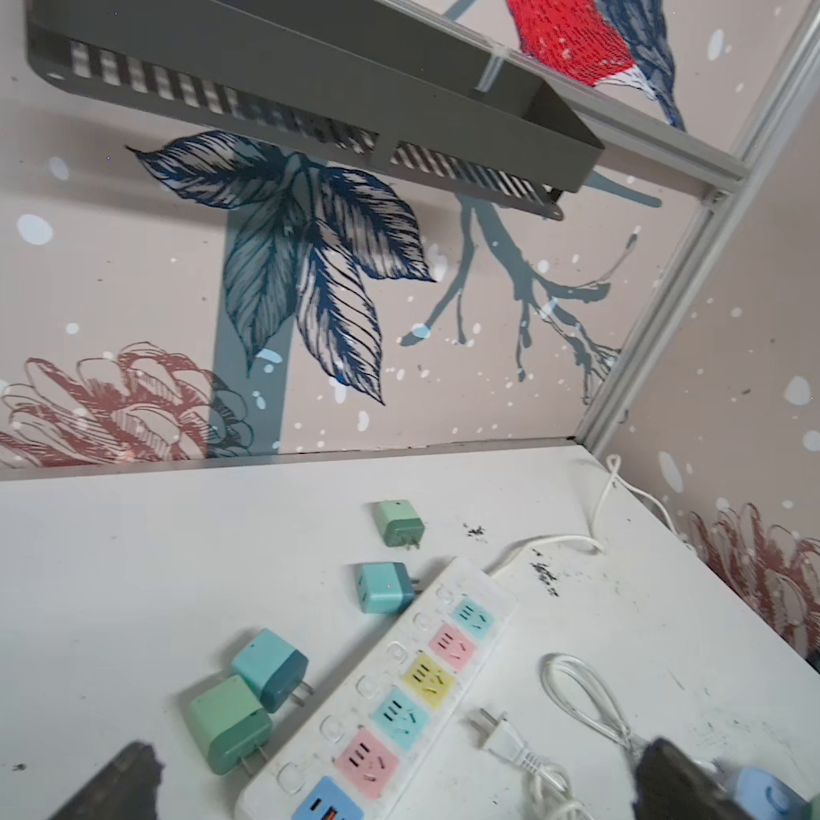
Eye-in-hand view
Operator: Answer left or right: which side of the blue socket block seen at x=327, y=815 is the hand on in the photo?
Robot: right
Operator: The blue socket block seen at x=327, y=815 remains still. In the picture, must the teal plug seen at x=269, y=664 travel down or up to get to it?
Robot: down
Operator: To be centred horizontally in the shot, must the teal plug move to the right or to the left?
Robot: right
